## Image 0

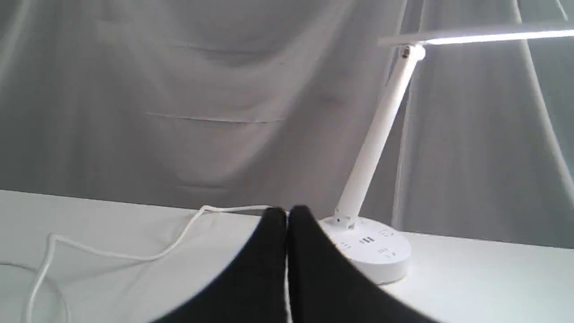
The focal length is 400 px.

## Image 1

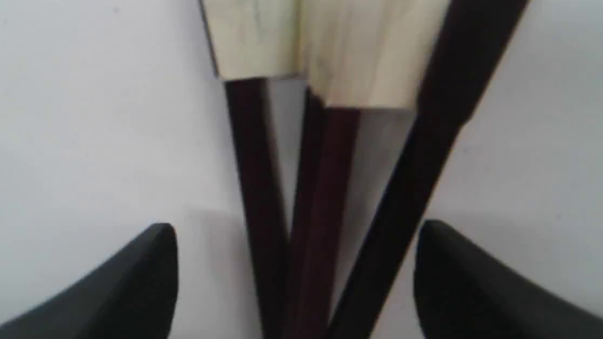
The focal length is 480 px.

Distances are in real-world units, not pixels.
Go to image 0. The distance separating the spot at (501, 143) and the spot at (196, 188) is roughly 4 ft.
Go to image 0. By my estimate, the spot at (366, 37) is 5 ft from the camera.
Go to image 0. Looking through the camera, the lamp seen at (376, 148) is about 2 ft away.
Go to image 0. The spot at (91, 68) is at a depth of 5 ft.
